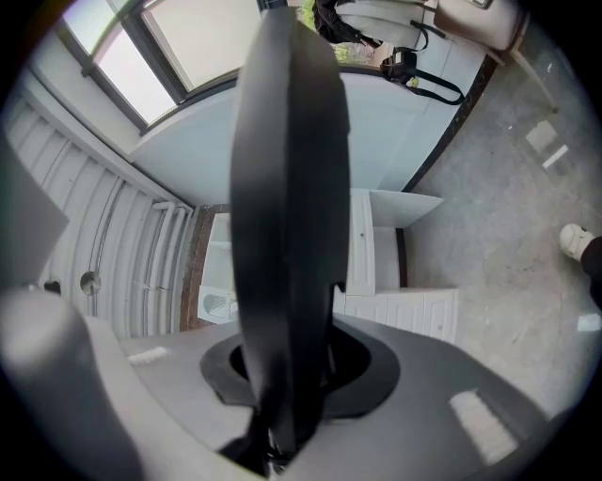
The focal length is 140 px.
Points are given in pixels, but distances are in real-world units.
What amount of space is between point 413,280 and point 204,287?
1.818 m

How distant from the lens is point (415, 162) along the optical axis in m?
0.865

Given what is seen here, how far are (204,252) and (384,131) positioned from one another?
2058 mm

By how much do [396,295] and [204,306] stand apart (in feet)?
4.627

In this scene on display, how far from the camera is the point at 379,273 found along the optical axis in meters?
1.143

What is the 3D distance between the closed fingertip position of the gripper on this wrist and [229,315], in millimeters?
1185

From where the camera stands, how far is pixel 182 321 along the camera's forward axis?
1329mm

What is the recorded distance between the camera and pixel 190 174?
1.162m

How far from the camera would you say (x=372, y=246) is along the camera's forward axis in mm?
667

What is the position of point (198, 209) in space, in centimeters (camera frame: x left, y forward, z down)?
(140.6, 168.1, -42.1)

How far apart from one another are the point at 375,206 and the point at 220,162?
1.312 m

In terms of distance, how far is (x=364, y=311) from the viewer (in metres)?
0.596

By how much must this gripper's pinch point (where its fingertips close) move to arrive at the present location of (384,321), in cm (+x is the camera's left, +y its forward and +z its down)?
(-40.0, 46.5, 33.5)

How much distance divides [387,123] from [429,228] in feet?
2.667

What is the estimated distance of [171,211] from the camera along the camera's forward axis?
3.819ft

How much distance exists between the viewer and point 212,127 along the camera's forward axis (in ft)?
2.429

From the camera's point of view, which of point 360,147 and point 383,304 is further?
point 360,147

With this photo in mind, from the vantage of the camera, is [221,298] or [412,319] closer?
[412,319]

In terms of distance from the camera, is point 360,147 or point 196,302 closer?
point 360,147

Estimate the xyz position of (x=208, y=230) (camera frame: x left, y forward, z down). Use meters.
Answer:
(1.159, 1.582, -0.125)

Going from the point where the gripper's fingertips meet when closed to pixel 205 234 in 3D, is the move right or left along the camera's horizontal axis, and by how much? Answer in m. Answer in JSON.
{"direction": "left", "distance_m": 1.187}

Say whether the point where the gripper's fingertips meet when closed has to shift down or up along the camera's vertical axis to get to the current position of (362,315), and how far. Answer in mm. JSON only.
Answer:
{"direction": "down", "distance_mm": 296}

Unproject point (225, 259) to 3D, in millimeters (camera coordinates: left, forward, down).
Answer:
(761, 1311, 190)

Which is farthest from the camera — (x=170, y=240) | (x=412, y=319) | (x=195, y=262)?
(x=195, y=262)

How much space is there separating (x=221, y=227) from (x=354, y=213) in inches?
49.08

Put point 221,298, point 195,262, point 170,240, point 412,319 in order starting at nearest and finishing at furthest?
point 412,319 → point 221,298 → point 170,240 → point 195,262

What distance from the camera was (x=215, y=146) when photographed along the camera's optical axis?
0.899 metres
